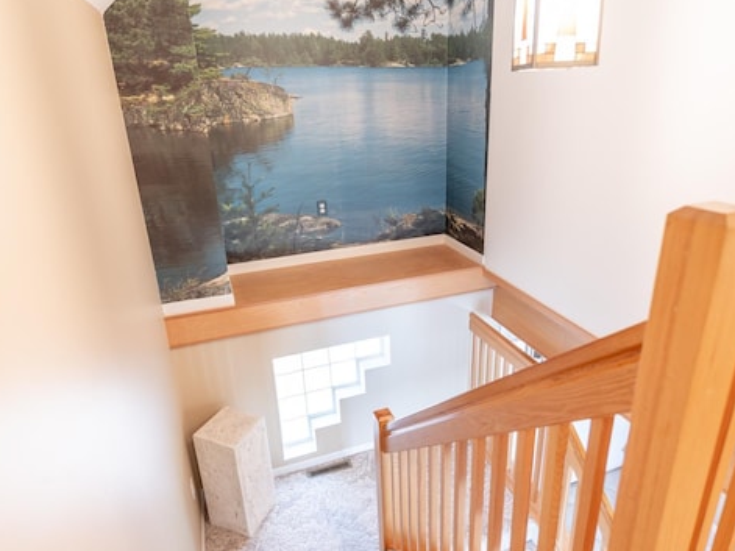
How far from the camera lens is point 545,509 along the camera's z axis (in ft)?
2.96

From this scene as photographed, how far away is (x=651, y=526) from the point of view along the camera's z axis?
57cm

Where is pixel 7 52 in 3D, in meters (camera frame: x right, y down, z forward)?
(-0.71, -0.44, 0.98)

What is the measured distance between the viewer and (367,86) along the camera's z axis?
377cm

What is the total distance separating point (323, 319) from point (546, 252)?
1663mm

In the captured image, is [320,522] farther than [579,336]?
Yes

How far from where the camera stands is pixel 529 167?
3.01 meters

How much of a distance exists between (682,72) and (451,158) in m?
2.20

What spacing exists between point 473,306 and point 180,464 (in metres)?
2.41

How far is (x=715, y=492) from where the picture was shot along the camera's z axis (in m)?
0.58

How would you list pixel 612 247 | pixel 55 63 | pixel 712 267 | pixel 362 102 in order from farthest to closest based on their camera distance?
pixel 362 102
pixel 612 247
pixel 55 63
pixel 712 267

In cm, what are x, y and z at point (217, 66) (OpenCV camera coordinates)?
(-105, -148, 341)

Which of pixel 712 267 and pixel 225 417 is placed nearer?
pixel 712 267

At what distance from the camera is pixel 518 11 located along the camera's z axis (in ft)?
5.11

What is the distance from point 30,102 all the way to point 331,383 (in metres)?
3.17

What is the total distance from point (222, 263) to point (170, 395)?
0.87m

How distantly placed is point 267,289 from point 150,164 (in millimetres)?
1261

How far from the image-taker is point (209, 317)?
3252 millimetres

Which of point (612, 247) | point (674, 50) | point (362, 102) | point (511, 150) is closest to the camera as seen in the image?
point (674, 50)

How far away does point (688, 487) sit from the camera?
53 cm

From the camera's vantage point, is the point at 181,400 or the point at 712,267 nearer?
the point at 712,267

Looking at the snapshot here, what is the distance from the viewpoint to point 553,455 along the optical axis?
2.81 ft

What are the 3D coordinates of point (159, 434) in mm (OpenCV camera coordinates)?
(-940, 724, 2218)
